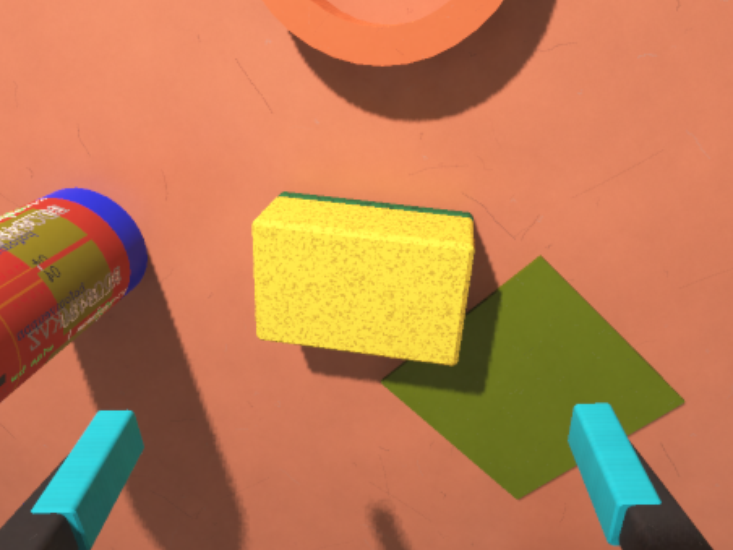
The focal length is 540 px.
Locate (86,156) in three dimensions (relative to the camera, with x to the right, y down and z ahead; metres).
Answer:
(-0.127, -0.054, 0.249)

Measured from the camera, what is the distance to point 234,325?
27.9cm

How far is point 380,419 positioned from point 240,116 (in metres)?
0.169

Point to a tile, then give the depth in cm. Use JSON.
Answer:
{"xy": [531, 380], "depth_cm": 26.1}

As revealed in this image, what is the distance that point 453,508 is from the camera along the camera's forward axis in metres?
0.313

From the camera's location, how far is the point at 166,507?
0.352 meters

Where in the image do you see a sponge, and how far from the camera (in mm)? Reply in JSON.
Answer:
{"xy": [362, 276], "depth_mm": 211}

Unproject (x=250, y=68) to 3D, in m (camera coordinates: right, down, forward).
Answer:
(-0.047, -0.084, 0.218)

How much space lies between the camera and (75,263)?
22.3 cm

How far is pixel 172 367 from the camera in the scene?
29.9cm

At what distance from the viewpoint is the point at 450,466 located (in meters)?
0.299

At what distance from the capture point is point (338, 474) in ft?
1.034

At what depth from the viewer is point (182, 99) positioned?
9.02 inches
